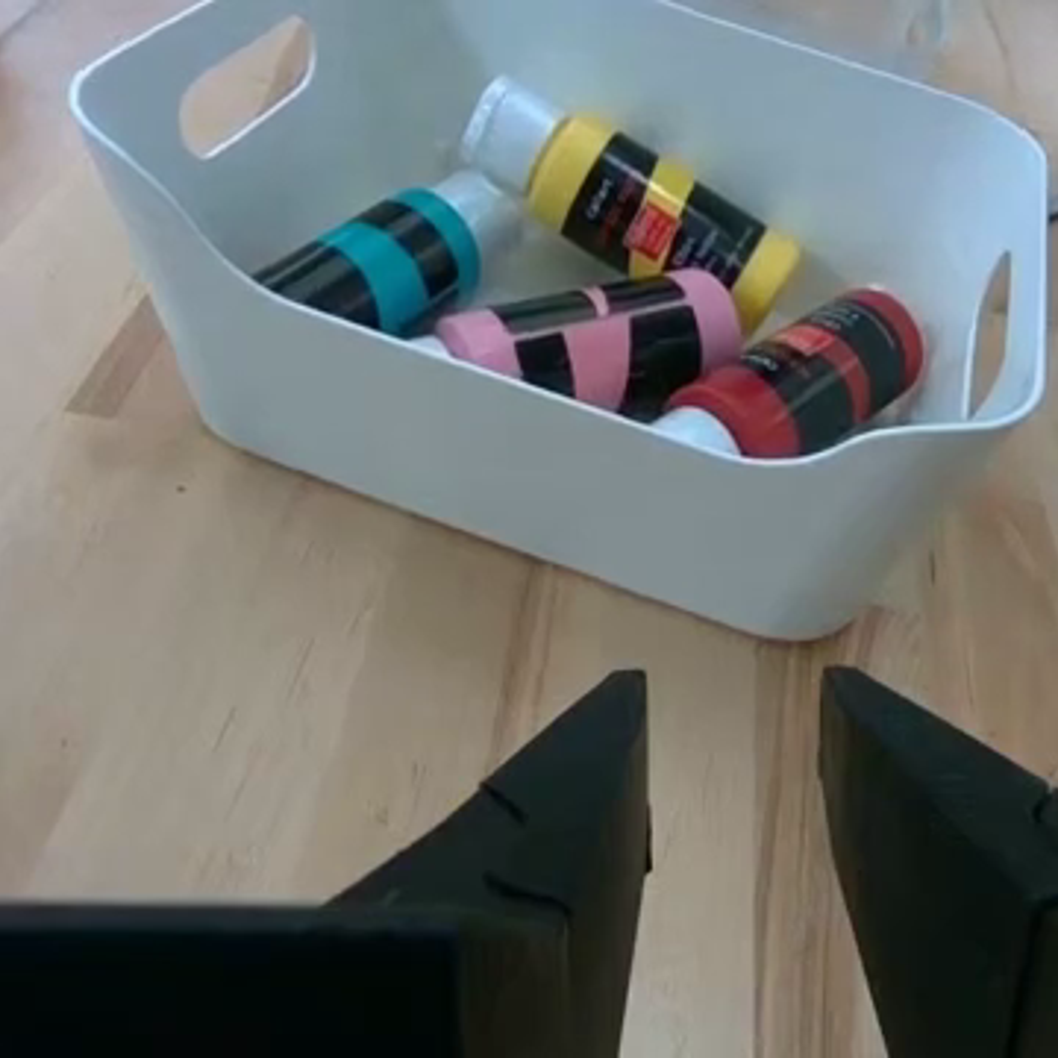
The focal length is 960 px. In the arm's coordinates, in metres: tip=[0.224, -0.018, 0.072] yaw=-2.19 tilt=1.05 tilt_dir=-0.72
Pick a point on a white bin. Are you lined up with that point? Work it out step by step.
White bin: pixel (586, 483)
Spot straight below the gripper: (624, 941)
Error right in the image: about -0.016 m
Error up in the image: about 0.079 m
Image right, in the arm's axes = (cos(yaw), sin(yaw)) = (cos(-2.19), sin(-2.19)) = (-0.580, -0.814)
Image up, in the arm's axes = (-sin(yaw), cos(yaw)) = (0.814, -0.580)
Move = error right * image right + error up * image up = -0.016 * (-0.580, -0.814) + 0.079 * (0.814, -0.580) = (0.074, -0.033) m
Target = tip + move = (0.224, -0.018) + (0.074, -0.033) = (0.298, -0.051) m
Length of the move = sqrt(0.074^2 + (-0.033)^2) = 0.081 m
Lined up (within 0.02 m)? 0.081 >= 0.02, so no
